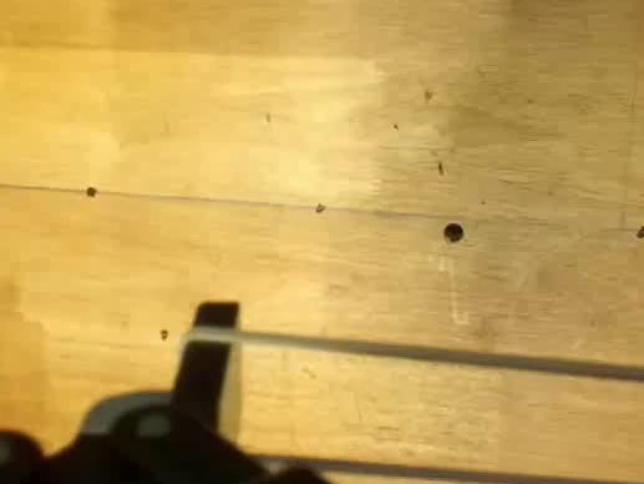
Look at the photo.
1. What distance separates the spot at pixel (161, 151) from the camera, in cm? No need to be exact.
48 centimetres
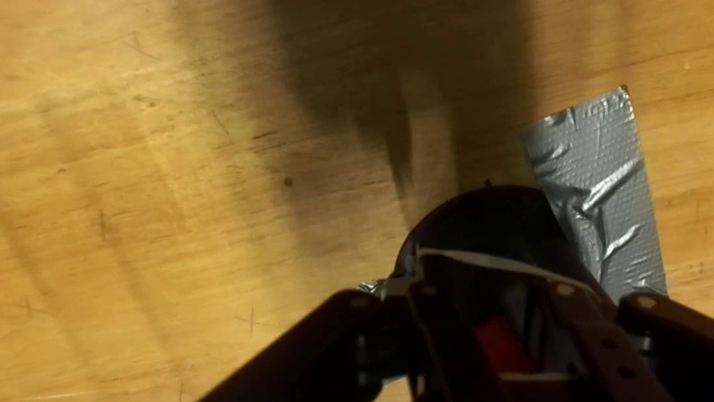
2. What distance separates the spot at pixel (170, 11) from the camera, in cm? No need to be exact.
19 centimetres
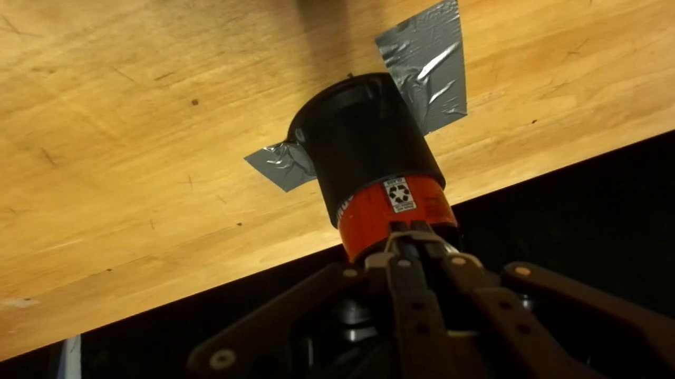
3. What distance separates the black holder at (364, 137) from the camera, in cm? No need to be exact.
23 centimetres
